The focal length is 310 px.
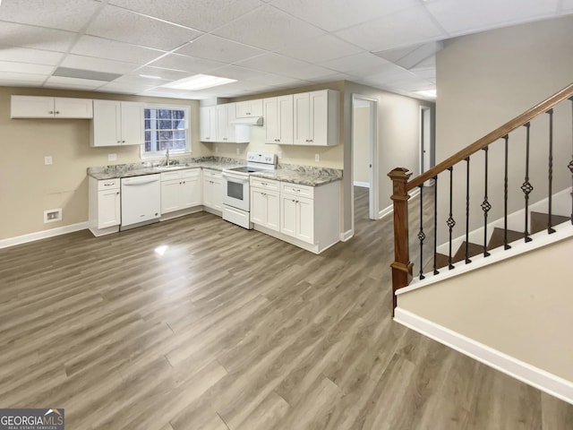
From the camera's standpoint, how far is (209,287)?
3.41 metres

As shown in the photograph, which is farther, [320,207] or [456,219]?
[320,207]

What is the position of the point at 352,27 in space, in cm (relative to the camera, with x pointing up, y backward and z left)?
(145, -240, -51)

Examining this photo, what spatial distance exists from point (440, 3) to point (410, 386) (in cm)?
250

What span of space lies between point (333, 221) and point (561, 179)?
2.59 meters

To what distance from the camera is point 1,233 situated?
182 inches

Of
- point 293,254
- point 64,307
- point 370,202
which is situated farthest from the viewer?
point 370,202

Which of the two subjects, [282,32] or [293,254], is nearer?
[282,32]

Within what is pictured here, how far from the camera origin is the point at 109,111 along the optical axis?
5.21 meters

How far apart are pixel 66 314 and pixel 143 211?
2.80 m

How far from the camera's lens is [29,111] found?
14.8 feet

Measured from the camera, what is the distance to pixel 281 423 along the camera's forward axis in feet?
5.87

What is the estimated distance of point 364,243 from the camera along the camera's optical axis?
15.4ft

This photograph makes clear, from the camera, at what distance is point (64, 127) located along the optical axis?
5023mm

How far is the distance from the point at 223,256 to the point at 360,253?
189 centimetres

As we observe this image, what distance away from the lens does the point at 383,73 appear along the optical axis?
4.12m

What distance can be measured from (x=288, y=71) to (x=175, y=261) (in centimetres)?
281

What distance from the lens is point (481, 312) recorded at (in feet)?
7.35

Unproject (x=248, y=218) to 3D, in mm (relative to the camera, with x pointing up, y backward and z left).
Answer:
(-53, -5297, 649)

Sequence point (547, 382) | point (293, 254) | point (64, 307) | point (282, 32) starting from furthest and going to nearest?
point (293, 254), point (64, 307), point (282, 32), point (547, 382)

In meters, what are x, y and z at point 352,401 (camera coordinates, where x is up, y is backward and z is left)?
(-1.16, -1.93, -0.41)

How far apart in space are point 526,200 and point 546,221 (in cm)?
104
